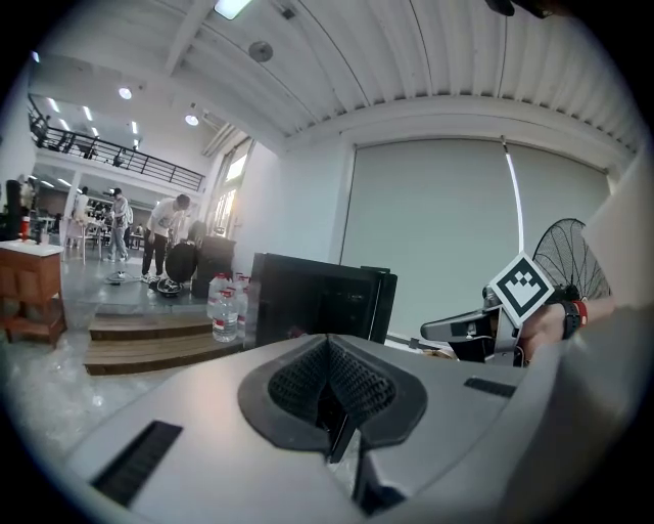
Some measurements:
In terms of distance to the camera, between the spot at pixel column 267, row 207 and the spot at pixel column 373, row 164 the larger belongs to the spot at pixel column 267, row 207.
The camera is separated from the spot at pixel column 419, row 194 by 4.8 feet.
Measured in 3D, the distance from the spot at pixel column 312, row 211 to the spot at pixel column 419, row 194 is 4.1 feet.
Along the camera's viewing axis, the spot at pixel column 227, row 215 is 13.0 feet out.
The spot at pixel column 299, row 163 lies at roughly 6.9 feet from the camera.
The distance separating the spot at pixel column 227, row 215 and the spot at pixel column 275, row 155 is roughly 8.2 feet.
The picture puts the spot at pixel column 275, row 155 at a depth of 8.2 feet.
The distance from the camera to the spot at pixel column 312, row 211 comes out to 6.1 feet.
